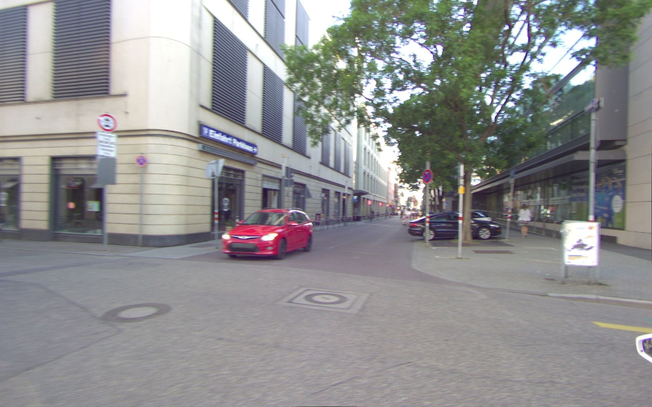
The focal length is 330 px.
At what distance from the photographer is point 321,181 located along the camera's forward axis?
32.4m

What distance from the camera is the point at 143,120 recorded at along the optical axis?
41.6 ft

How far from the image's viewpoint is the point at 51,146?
549 inches

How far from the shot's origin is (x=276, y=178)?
2247 cm

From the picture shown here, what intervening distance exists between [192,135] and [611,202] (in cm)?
1819

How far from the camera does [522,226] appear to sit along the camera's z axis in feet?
57.2

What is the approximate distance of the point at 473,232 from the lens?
56.6 ft

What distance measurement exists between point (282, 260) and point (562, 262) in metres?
6.72

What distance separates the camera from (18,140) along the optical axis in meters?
14.4

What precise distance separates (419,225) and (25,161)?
60.4 feet

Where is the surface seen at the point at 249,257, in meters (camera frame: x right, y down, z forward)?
(-2.25, 1.40, 9.49)

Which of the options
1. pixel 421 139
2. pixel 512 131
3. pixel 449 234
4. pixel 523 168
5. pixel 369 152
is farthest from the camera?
pixel 369 152

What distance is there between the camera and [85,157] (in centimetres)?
1367

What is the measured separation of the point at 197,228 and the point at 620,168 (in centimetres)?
1794

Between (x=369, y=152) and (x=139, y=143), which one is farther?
(x=369, y=152)

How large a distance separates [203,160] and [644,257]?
15.6 m

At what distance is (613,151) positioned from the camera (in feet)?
45.5

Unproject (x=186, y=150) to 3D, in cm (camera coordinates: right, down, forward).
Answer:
(-571, -217, 1351)

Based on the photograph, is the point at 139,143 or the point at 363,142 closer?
the point at 139,143

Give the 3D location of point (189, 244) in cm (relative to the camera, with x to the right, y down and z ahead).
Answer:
(-542, 143, 1310)

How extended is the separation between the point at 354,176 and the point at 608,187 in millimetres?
40021

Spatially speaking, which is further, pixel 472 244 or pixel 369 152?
pixel 369 152

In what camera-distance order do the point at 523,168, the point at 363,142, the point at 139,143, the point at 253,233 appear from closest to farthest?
the point at 253,233, the point at 139,143, the point at 523,168, the point at 363,142
